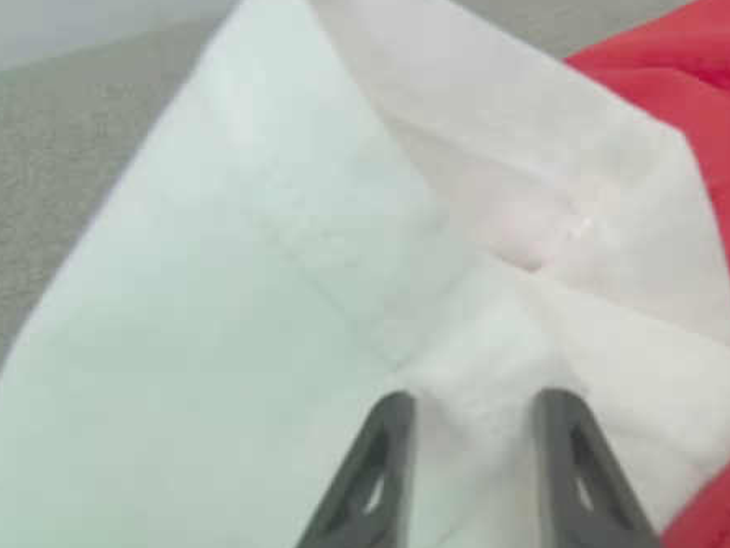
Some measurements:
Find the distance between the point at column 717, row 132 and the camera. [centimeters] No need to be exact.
20 cm

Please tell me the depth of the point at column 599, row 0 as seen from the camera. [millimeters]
326 mm

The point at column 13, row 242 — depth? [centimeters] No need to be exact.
25 cm

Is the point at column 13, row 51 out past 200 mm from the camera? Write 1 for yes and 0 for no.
1

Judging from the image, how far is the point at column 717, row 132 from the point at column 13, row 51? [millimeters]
419 mm

